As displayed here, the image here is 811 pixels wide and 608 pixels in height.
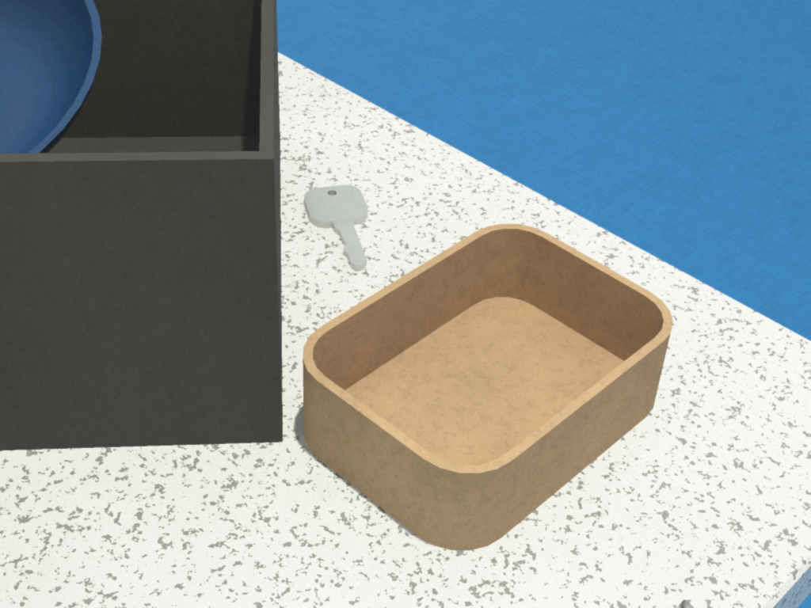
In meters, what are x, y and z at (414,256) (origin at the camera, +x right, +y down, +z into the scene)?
(0.004, -0.020, 0.536)

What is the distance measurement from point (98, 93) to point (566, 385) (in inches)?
10.10

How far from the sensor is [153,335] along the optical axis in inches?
16.30

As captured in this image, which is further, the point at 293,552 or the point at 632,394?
the point at 632,394

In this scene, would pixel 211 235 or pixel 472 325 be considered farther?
pixel 472 325

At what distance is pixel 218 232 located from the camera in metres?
0.389

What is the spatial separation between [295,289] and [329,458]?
9.9cm

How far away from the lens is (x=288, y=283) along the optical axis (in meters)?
0.519

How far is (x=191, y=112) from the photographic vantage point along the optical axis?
586 millimetres

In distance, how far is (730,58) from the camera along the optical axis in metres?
2.330

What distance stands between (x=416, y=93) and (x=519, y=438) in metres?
1.786

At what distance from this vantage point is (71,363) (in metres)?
0.419

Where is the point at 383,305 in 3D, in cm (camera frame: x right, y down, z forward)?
(-0.8, 0.1, 46.0)

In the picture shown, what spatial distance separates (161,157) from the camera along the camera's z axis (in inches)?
14.65

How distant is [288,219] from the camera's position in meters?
0.553

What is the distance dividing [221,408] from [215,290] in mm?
53

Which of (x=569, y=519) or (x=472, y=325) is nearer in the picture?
(x=569, y=519)
